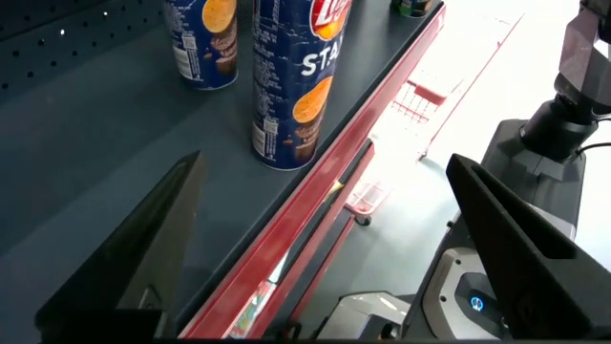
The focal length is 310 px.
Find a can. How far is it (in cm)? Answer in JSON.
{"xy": [200, 19], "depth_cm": 30.0}
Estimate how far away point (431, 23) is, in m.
0.55
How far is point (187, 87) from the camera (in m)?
0.38
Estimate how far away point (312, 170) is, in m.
0.32
